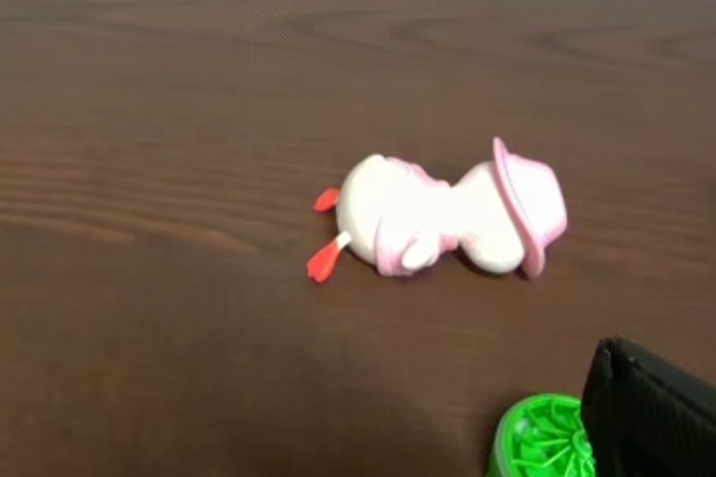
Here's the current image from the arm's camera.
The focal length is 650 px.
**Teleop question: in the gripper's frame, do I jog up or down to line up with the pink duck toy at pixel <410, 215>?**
To aim directly at the pink duck toy at pixel <410, 215>, the end effector must shift, in its own frame, down.

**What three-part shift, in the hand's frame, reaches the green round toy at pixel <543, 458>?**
The gripper-frame move from the fingertips to the green round toy at pixel <543, 458> is 0.095 m to the right, 0.121 m down and 0.079 m forward.

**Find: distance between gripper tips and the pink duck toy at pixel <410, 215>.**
The gap from the gripper tips to the pink duck toy at pixel <410, 215> is around 0.214 m.

